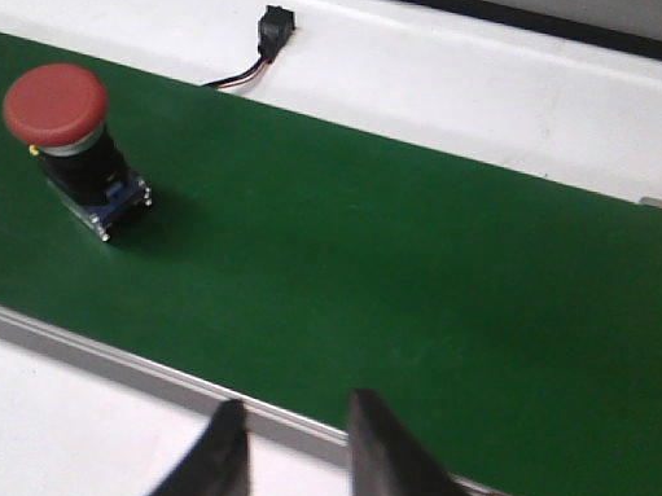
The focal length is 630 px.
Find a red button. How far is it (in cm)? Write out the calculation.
Location: (56, 102)
Endpoints: (3, 104), (106, 104)
Span in the image = 106 - 3 = 103 px
Physical span ≈ 3.7 cm
Depth = focal length * physical span / span in the image = 630 * 3.7 / 103 = 22.6 cm
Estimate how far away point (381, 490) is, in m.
0.089
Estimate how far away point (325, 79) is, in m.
0.429
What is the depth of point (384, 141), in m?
0.318
